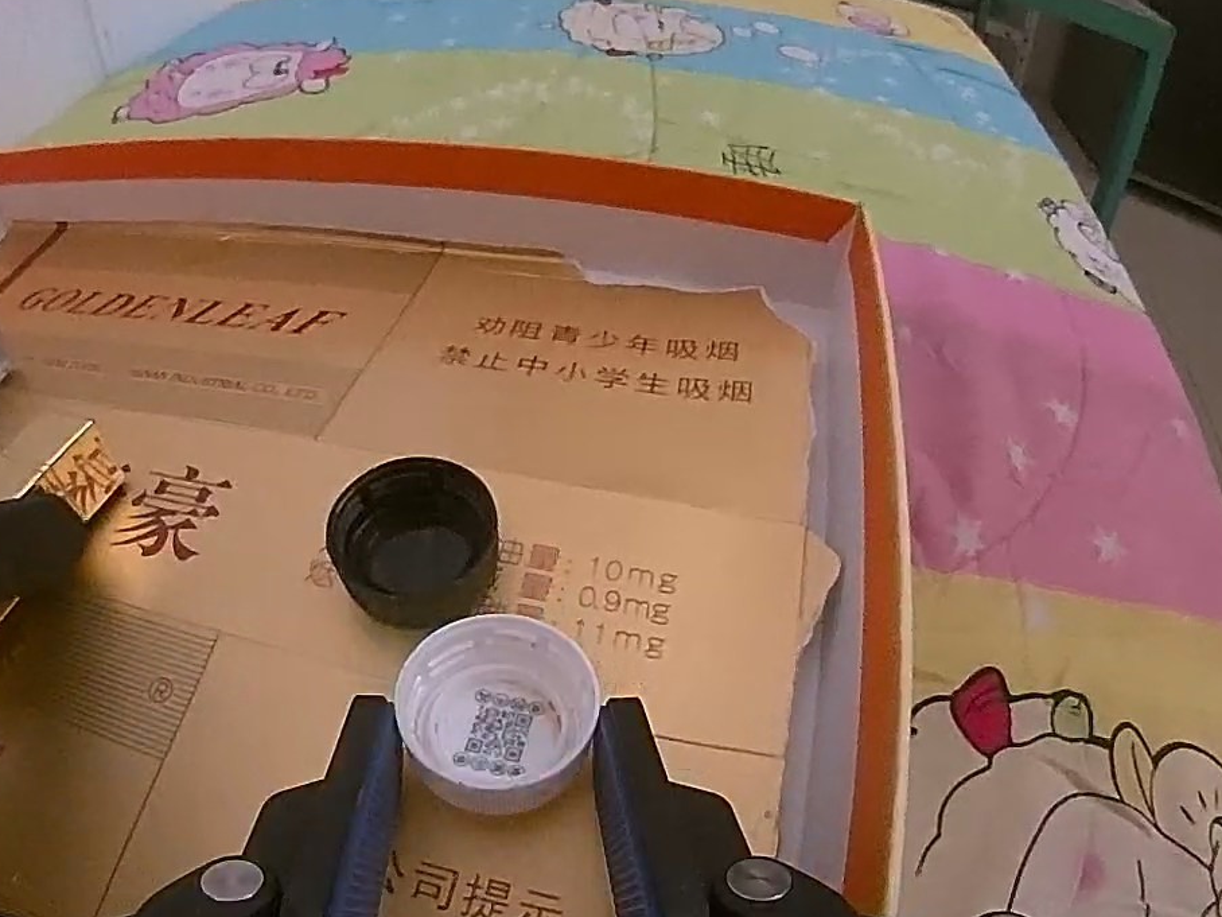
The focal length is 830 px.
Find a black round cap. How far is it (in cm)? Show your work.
Pixel: (409, 535)
Edges: (326, 541), (497, 541)
Apparent size = 497 - 326 = 171 px
Actual size ≈ 3.1 cm
Distance = focal length · actual size / apparent size = 830 · 3.1 / 171 = 15.0 cm
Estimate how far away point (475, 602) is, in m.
0.15
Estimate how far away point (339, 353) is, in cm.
19.8
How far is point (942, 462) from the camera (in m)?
0.17
